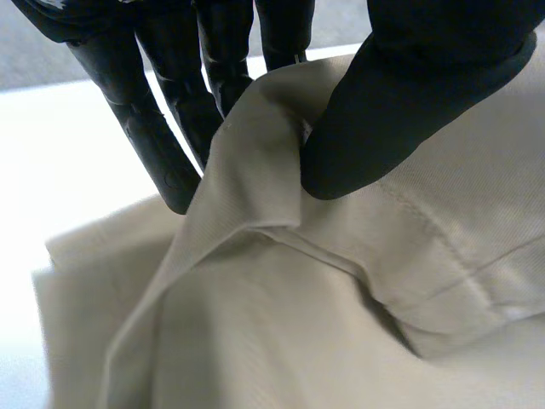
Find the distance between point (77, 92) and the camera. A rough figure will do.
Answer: Point (77, 92) sits about 0.55 m away.
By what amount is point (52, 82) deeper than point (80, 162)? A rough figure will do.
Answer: Close to 0.17 m.
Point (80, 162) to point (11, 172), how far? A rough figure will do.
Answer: 0.07 m or so.
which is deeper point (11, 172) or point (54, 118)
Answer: Point (54, 118) is further away.
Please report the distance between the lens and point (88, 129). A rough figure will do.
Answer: I'd say 0.46 m.
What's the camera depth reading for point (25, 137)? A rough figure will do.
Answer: About 0.44 m.
